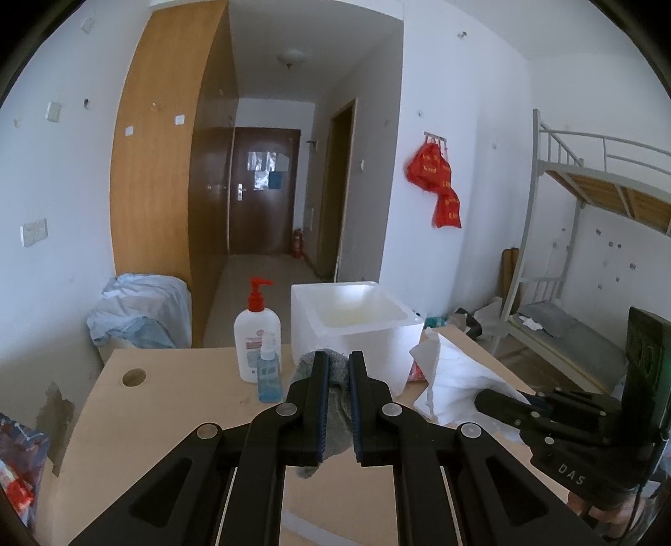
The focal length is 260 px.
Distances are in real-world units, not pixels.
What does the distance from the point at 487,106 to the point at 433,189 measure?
1.055 m

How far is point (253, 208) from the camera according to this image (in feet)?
11.978

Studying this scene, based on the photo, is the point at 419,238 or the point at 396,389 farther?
the point at 419,238

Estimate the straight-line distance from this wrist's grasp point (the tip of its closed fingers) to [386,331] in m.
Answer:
0.236

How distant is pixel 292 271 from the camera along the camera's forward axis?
11.010ft

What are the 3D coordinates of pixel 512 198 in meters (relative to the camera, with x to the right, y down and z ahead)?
(1.627, -0.867, 1.881)

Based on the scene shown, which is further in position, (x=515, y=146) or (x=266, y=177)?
(x=266, y=177)

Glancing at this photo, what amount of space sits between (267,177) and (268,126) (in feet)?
2.728

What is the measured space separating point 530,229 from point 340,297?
140.6cm

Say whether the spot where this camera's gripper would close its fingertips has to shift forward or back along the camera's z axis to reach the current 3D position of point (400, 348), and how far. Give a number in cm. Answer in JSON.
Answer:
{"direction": "forward", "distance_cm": 24.9}

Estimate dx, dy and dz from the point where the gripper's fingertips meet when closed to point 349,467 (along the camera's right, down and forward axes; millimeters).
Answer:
(17, 208, 170)

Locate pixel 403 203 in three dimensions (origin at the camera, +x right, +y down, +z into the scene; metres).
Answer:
(0.437, -0.586, 1.598)

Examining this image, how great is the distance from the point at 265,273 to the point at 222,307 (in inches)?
40.21

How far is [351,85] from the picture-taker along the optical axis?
6.474 ft

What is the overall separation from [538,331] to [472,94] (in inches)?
71.95

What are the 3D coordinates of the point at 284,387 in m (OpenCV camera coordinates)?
(-0.096, 0.172, 0.442)

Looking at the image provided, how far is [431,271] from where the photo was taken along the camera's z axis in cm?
188.3

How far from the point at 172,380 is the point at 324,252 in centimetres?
278.7

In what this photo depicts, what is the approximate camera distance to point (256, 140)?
10.664 ft

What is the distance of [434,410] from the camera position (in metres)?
0.146

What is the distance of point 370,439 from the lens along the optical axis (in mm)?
70

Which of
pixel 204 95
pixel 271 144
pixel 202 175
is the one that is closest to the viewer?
pixel 204 95

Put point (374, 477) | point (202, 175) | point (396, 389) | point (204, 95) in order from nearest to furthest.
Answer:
point (374, 477)
point (396, 389)
point (204, 95)
point (202, 175)

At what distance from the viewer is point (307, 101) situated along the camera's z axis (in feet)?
10.415

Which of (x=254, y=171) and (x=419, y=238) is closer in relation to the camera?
(x=419, y=238)

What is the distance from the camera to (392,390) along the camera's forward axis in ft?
1.382

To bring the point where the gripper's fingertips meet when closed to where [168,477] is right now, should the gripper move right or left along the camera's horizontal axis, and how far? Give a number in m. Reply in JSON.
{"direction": "left", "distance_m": 0.046}
